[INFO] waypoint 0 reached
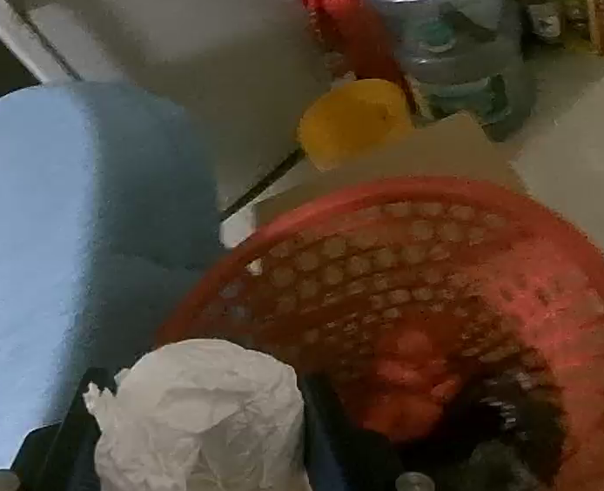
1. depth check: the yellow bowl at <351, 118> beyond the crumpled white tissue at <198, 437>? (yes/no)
Yes
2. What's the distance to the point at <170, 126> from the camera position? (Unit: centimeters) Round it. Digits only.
39
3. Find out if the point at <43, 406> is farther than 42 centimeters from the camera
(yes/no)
No
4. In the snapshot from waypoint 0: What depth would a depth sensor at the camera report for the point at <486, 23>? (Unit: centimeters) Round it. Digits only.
82
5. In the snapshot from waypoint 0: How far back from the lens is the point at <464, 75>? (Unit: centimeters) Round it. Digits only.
88
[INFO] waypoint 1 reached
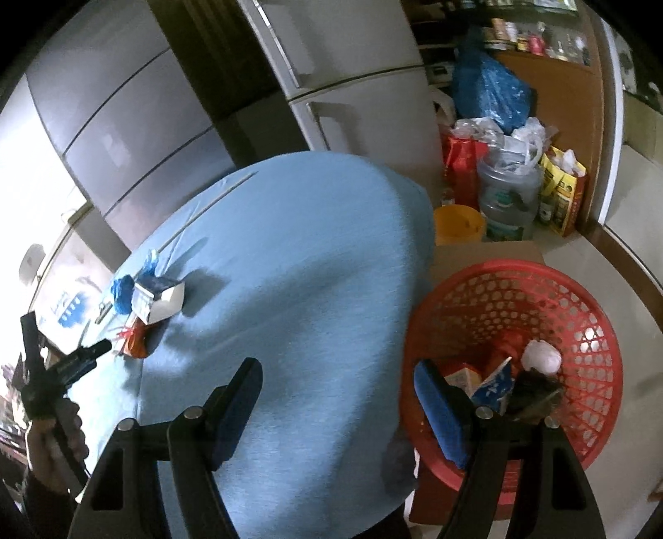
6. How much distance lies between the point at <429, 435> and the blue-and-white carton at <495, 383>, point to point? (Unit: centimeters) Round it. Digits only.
9
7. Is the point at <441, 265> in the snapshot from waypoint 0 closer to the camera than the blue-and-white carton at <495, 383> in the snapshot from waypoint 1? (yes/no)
No
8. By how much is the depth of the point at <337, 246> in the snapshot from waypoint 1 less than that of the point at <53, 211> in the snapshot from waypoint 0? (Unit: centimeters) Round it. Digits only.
5
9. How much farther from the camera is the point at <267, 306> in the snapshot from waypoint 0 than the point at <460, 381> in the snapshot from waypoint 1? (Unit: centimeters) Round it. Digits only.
6
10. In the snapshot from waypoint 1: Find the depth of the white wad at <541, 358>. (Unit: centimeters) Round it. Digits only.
22
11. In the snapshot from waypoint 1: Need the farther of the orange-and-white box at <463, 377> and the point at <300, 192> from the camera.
point at <300, 192>
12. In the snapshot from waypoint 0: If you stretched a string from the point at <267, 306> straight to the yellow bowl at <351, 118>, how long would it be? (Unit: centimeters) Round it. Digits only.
68
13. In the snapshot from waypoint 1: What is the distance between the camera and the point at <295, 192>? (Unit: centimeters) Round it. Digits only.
39
